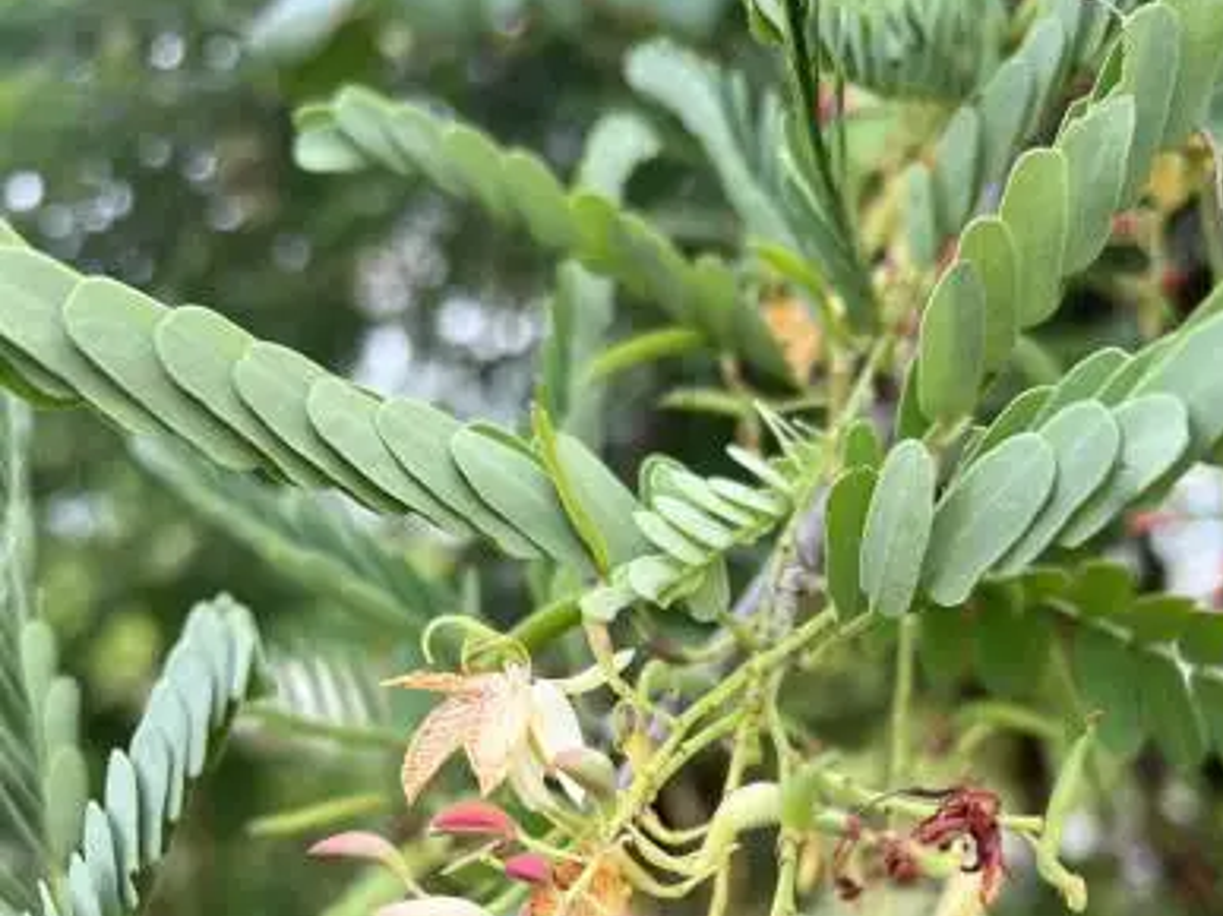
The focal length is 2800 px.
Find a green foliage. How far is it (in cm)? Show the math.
Position in the image: (538, 210)
Endpoints: (304, 108), (778, 355)
Span in pixels = sqrt((778 - 304)^2 + (355 - 108)^2) = 534 px
Real span: about 9.1 cm
Distance from the camera = focal length * real span / span in pixels = 2800 * 9.1 / 534 = 47.7 cm
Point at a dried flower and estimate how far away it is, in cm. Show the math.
Position in the image: (494, 731)
Endpoints: (418, 724), (583, 740)
Span in pixels = sqrt((583 - 418)^2 + (740 - 724)^2) = 166 px
Real span: about 2.1 cm
Distance from the camera = focal length * real span / span in pixels = 2800 * 2.1 / 166 = 35.4 cm
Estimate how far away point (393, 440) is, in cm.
34.5
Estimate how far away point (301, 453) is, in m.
0.346
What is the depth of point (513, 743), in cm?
34.9
